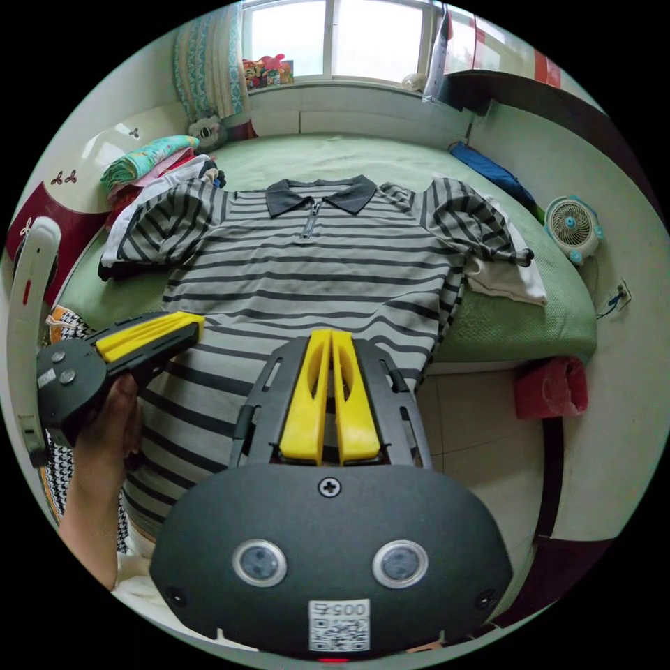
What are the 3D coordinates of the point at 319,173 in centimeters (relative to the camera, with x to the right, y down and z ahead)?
(-3.7, -48.7, 45.5)

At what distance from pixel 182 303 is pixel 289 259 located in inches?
8.15

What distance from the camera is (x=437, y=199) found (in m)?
0.305

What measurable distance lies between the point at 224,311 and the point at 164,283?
18.2 cm

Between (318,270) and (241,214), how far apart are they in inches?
10.61

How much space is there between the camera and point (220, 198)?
0.370 meters

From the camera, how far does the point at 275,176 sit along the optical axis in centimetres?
45.9

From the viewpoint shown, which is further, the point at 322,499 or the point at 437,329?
the point at 437,329

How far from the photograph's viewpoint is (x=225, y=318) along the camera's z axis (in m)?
0.263

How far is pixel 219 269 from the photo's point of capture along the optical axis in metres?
0.302

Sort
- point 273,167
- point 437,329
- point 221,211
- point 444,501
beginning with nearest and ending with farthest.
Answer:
1. point 444,501
2. point 437,329
3. point 221,211
4. point 273,167

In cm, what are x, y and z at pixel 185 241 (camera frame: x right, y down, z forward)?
(-28.7, -19.4, 29.5)

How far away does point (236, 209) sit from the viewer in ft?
1.232

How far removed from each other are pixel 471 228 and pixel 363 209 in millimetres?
215

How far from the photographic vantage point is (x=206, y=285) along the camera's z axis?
11.51 inches

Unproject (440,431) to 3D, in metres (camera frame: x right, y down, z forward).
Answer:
(0.393, 0.330, 0.605)

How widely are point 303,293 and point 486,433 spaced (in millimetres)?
847

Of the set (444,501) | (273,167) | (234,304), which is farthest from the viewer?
(273,167)

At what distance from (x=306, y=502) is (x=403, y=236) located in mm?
369

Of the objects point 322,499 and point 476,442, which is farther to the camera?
point 476,442

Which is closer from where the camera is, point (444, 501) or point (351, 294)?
point (444, 501)

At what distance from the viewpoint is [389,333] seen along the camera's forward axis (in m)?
0.201

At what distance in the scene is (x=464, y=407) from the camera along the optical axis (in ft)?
2.085
